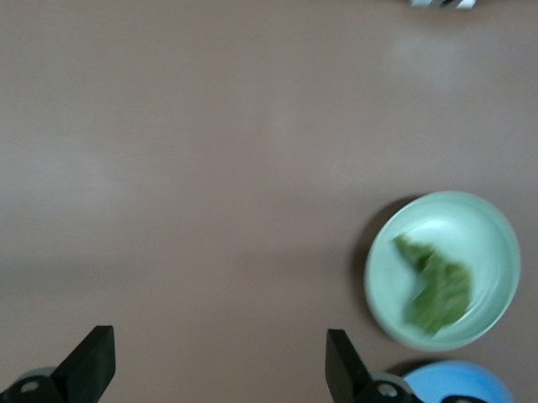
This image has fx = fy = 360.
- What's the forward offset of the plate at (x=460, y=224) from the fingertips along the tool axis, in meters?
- Roughly 0.304 m
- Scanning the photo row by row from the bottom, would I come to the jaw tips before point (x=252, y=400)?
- No
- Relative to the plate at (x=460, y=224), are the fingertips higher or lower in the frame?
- Lower
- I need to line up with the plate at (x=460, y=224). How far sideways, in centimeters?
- 29.1 cm to the right
